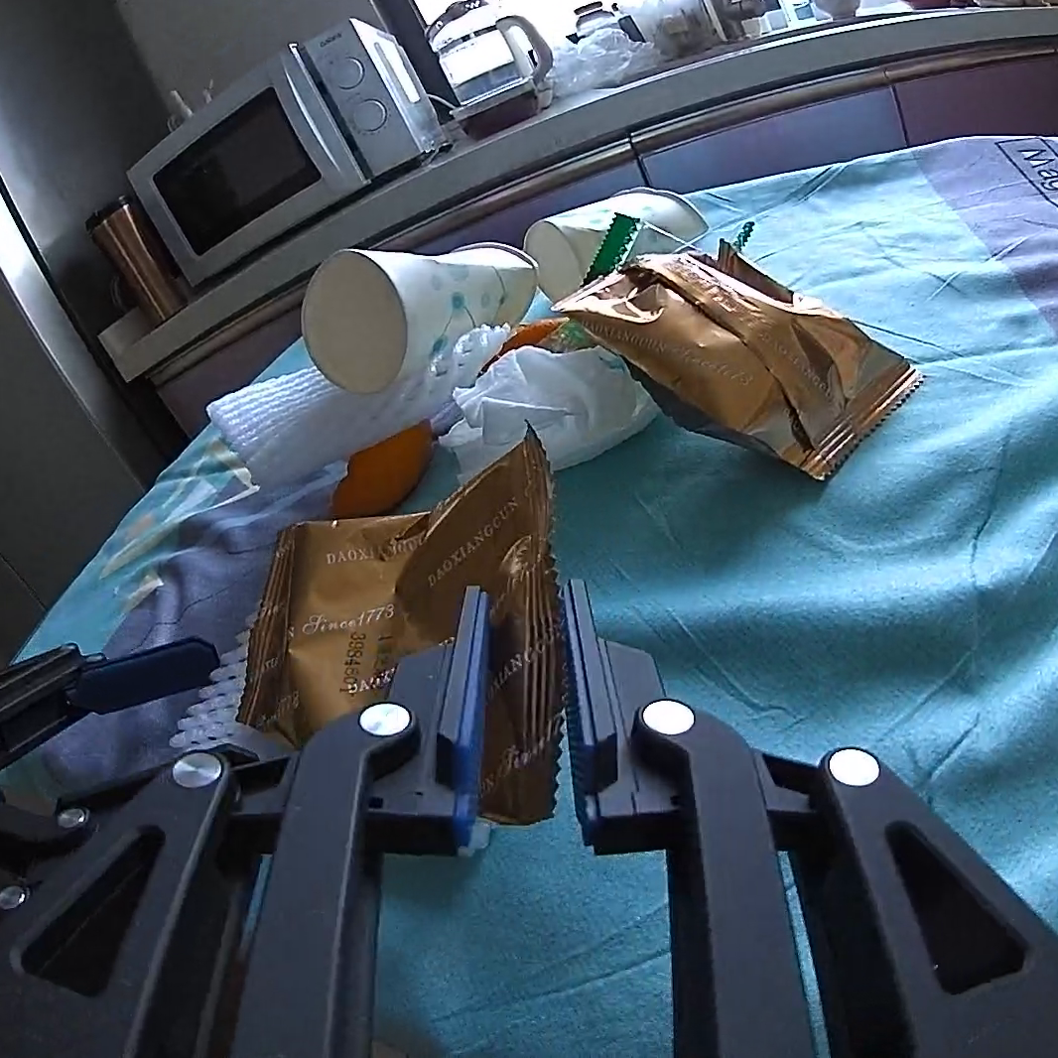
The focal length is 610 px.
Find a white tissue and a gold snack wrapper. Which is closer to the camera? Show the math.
White tissue: pixel (583, 406), depth ≈ 19.0 cm
Gold snack wrapper: pixel (748, 361), depth ≈ 16.4 cm
Compare the depths: 16.4 < 19.0
Closer to the camera: gold snack wrapper
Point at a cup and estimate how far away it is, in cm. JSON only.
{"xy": [378, 312], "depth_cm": 20.8}
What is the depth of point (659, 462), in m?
0.20
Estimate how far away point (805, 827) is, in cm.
6.2
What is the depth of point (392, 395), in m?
0.21
